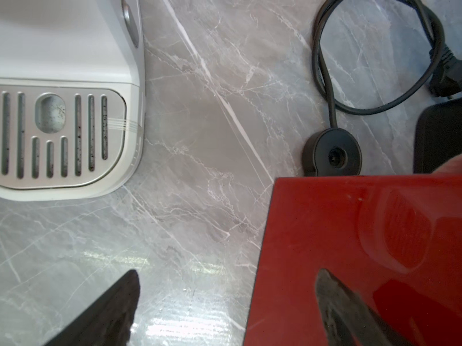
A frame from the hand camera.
Question: Which side of the black plug at column 453, row 77 is its far side from the gripper, right or left, as the camera sees it?
Answer: right

Question: Which way would a fan aimed from the black plug at column 453, row 77 at the round black disc at column 332, row 156 push the air, left or right as seen by the camera?
Answer: left

Question: With a dark bar growing down from the image's top, would the round black disc at column 332, row 156 stay uncovered longer than the black plug at column 453, row 77?
Answer: yes

